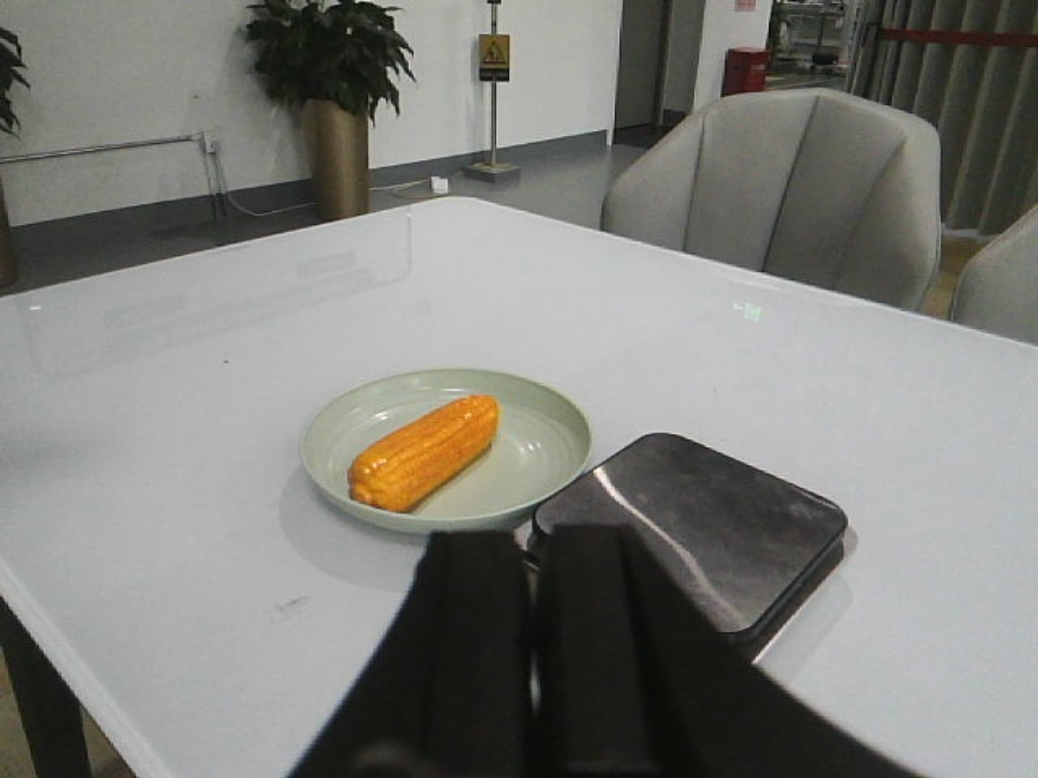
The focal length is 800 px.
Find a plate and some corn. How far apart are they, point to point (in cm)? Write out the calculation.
Plate: pixel (539, 453), depth ≈ 56.2 cm
Corn: pixel (406, 465), depth ≈ 48.6 cm
Offset in the image plane ≈ 8.3 cm
Depth offset = 56.2 − 48.6 = 7.6 cm
Straight-line distance = √(offset in the image plane² + depth offset²) = √(8.3² + 7.6²) = 11.3 cm
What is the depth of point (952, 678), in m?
0.40
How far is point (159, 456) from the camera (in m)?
0.56
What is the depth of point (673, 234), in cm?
125.6
